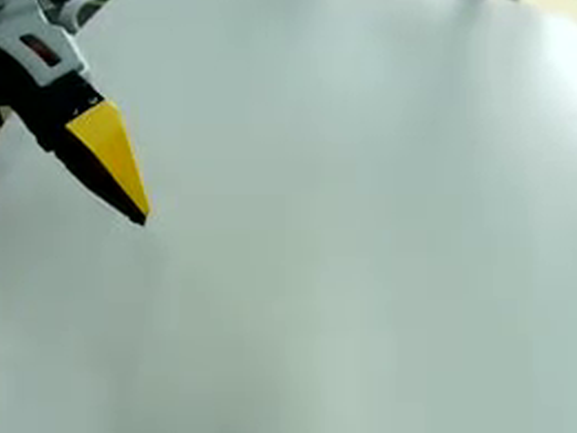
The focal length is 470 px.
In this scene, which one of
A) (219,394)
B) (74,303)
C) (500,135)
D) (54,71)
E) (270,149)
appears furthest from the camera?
(500,135)

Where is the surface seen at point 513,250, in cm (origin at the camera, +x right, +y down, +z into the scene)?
(14.1, 1.4, 27.4)

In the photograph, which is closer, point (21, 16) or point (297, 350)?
point (21, 16)

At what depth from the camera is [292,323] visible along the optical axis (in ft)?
0.75

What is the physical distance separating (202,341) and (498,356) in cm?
15.5

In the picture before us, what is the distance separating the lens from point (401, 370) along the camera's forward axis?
21.6 centimetres

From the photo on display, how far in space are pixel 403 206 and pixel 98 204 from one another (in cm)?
18.7

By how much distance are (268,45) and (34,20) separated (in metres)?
0.26

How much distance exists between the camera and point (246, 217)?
0.892 feet

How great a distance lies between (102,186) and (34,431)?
12.4cm

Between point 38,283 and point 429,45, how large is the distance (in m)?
0.40

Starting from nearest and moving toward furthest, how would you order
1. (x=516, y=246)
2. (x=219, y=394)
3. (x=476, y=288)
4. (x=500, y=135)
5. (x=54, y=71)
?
(x=54, y=71) → (x=219, y=394) → (x=476, y=288) → (x=516, y=246) → (x=500, y=135)

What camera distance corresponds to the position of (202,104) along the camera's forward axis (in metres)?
0.34

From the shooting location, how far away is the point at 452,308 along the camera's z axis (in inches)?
9.52

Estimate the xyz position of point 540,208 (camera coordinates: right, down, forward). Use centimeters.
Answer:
(17.7, -1.7, 30.3)

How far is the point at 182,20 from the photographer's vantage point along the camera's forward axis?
44.2 centimetres

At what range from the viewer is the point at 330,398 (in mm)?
204

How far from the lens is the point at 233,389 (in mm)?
204

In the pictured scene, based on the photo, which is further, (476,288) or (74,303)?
(476,288)

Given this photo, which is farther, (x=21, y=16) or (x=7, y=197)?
(x=7, y=197)

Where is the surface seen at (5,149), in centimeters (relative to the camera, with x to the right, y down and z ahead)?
(-21.1, -6.8, 31.5)

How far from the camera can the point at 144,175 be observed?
0.29 meters

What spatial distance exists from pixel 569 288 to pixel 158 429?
256 mm
